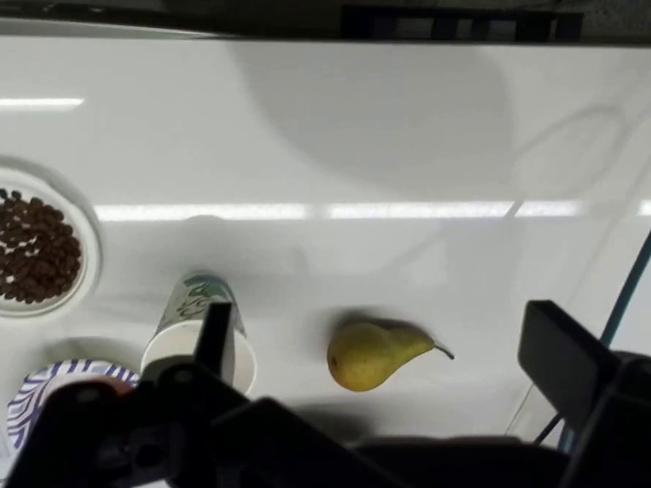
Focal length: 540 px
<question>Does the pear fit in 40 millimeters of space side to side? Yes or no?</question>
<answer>No</answer>
